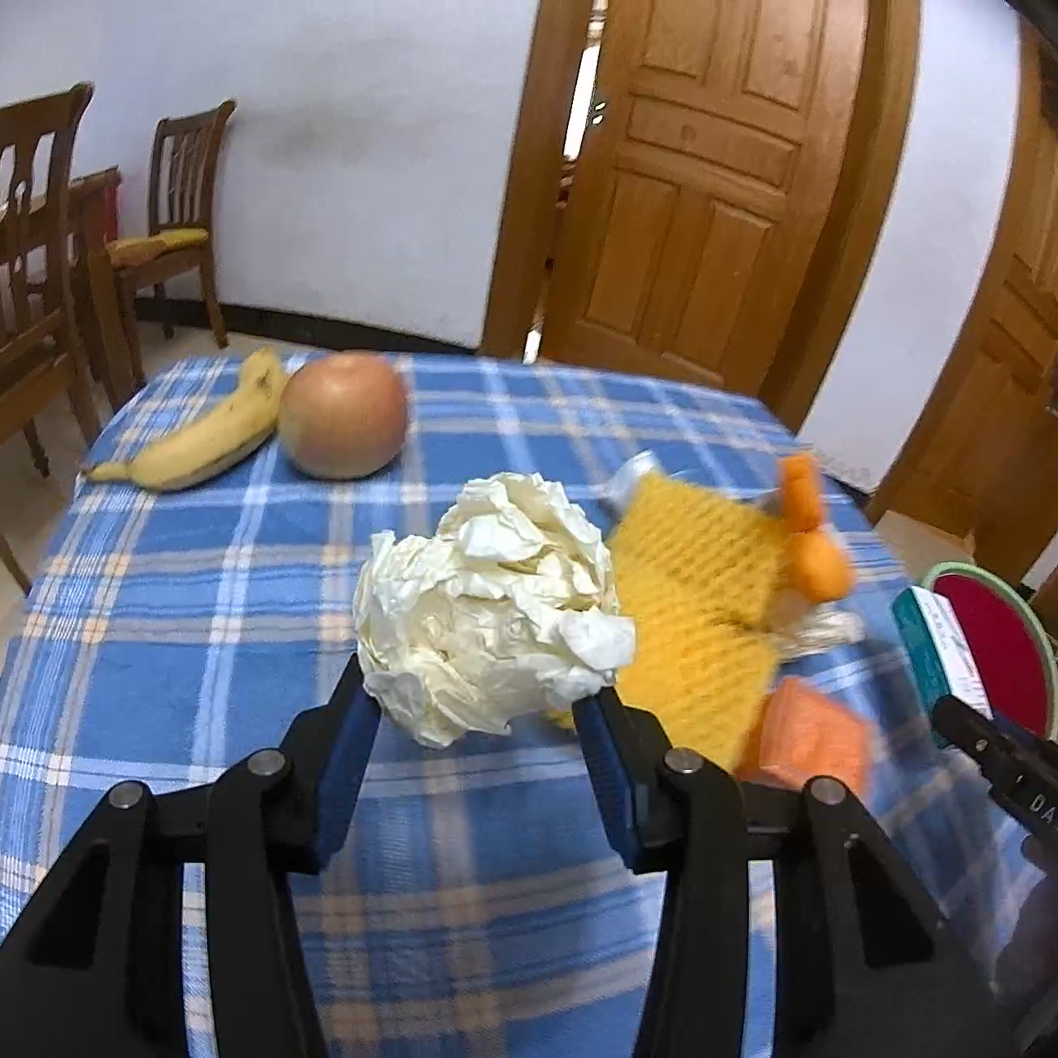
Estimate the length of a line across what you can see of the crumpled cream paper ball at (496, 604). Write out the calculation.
Actual size ~ 5.9 cm
Endpoints: (361, 660), (609, 558)
Apparent size = sqrt((609 - 361)**2 + (660 - 558)**2) = 268 px
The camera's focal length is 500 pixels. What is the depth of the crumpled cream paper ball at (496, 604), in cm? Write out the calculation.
Distance = focal length * actual size / apparent size = 500 * 5.9 / 268 = 11.0 cm
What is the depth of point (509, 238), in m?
1.165
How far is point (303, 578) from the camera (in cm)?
21.1
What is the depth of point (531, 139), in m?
0.960
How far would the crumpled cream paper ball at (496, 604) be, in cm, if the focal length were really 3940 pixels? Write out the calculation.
Distance = focal length * actual size / apparent size = 3940 * 5.9 / 268 = 86.7 cm
